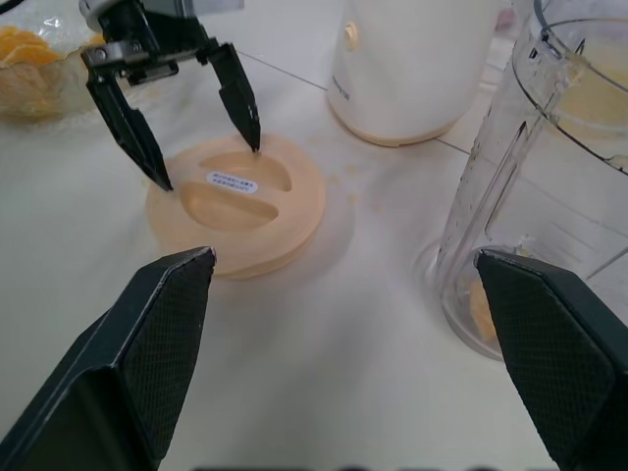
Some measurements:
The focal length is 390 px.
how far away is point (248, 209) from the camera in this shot 290mm
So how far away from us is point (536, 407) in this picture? 75mm
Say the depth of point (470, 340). 244mm
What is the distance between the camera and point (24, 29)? 390mm
